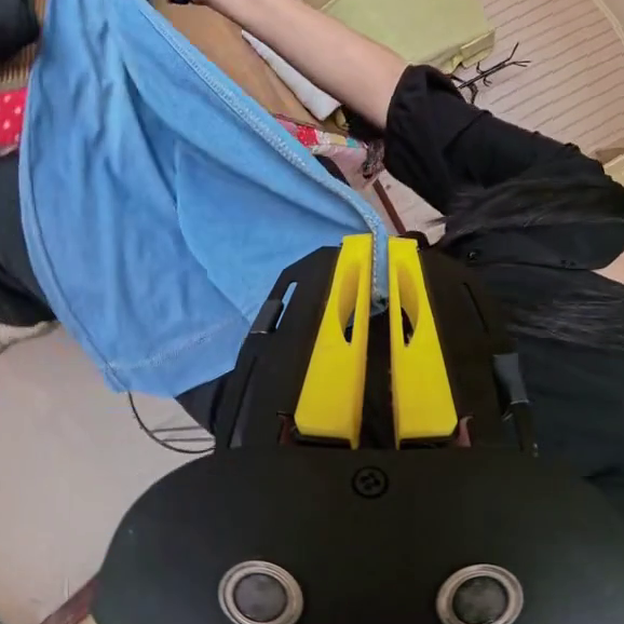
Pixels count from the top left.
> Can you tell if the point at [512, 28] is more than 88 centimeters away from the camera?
Yes
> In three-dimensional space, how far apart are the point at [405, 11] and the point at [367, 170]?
208 centimeters
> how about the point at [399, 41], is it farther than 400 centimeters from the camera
No
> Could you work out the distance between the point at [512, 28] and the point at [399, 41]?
132 centimeters
